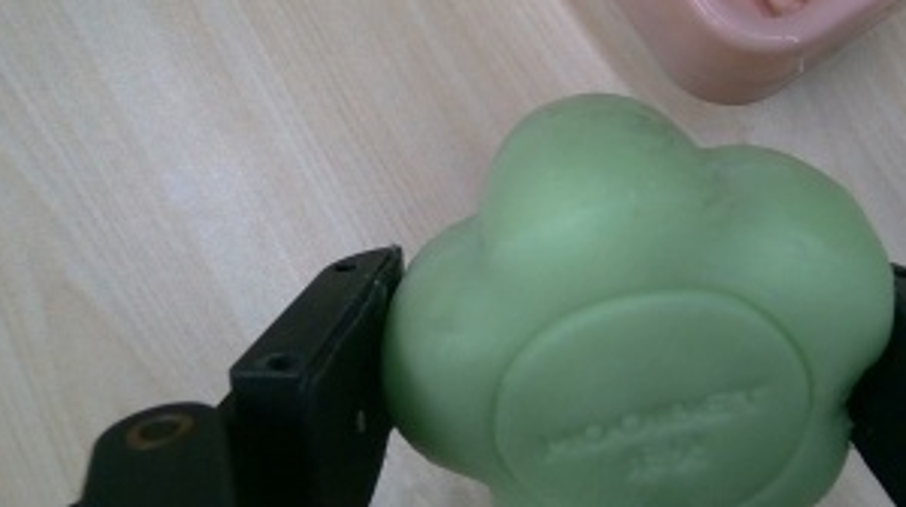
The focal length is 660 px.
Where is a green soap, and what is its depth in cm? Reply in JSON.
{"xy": [641, 327], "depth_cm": 6.9}
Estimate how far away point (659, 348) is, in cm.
7.0
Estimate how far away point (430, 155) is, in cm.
16.8
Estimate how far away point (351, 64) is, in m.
0.17
